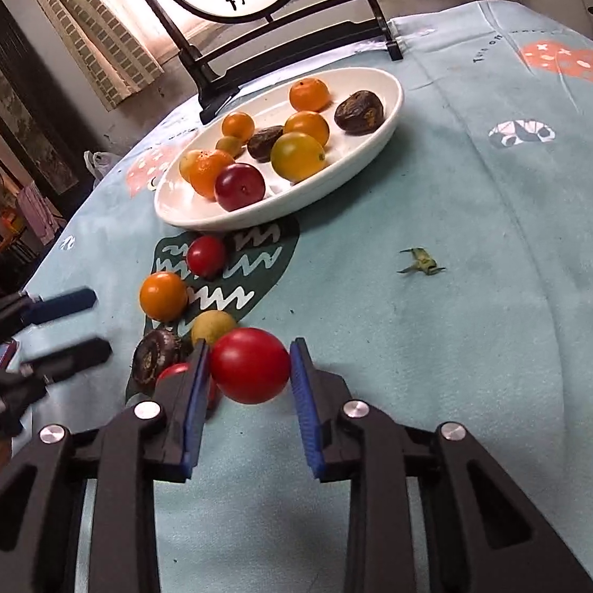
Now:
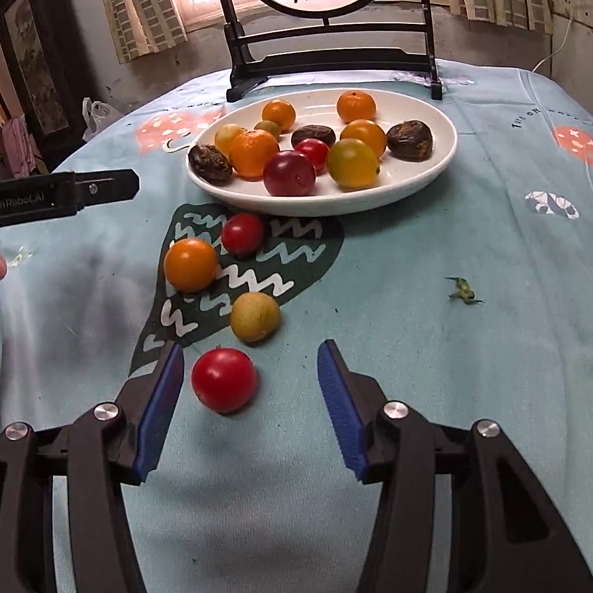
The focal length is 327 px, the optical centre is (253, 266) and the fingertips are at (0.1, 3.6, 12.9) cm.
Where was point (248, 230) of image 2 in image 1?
[208, 251]
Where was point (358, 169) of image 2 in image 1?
[300, 162]
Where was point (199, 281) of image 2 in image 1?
[169, 310]
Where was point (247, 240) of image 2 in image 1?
[209, 261]
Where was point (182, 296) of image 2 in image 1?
[164, 326]
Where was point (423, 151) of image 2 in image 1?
[372, 120]
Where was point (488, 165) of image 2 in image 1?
[448, 111]
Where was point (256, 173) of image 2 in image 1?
[212, 193]
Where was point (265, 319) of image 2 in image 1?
[217, 334]
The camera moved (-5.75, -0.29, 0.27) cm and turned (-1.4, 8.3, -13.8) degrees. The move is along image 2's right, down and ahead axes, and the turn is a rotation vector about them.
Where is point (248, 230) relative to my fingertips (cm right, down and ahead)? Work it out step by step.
Match in image 1: (208, 251)
Lens distortion: small
Corrected for the turn = (208, 251) rotated by (1.4, -8.3, 13.8) degrees = (165, 226)
Disparity in x = 165 - 248 = -83 px
Pixels from centre = 165 - 253 = -88 px
Depth = (focal length × move right - pixels from centre × move ahead) / disparity = (327 × (-5.75) - (-88) × 0.27) / (-83) = (-1880.25 - (-23.76)) / (-83) = -1856.49 / (-83) = 22.4 cm
Right of the camera = (x - centre x) × depth / focal length = (248 - 253) × 22.4 / 327 = -0.3 cm
Down from the camera = (y - centre y) × depth / focal length = (230 - 266) × 22.4 / 327 = -2.5 cm
Offset = (right, down, depth) - fingertips = (-0.3, -2.5, 22.4) - (0.1, 3.6, 12.9) = (-0.4, -6.1, 9.5) cm
Would the fingertips close on that exact spot? no
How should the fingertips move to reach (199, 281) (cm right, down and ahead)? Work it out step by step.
Match in image 1: (169, 310)
Lens distortion: small
Corrected for the turn = (169, 310) rotated by (1.4, -8.3, 13.8) degrees = (109, 276)
Disparity in x = 109 - 199 = -90 px
Pixels from centre = 109 - 253 = -144 px
Depth = (focal length × move right - pixels from centre × move ahead) / disparity = (327 × (-5.75) - (-144) × 0.27) / (-90) = (-1880.25 - (-38.88)) / (-90) = -1841.37 / (-90) = 20.5 cm
Right of the camera = (x - centre x) × depth / focal length = (199 - 253) × 20.5 / 327 = -3.4 cm
Down from the camera = (y - centre y) × depth / focal length = (281 - 266) × 20.5 / 327 = 0.9 cm
Offset = (right, down, depth) - fingertips = (-3.4, 0.9, 20.5) - (0.1, 3.6, 12.9) = (-3.5, -2.7, 7.6) cm
Would the fingertips close on that exact spot? no
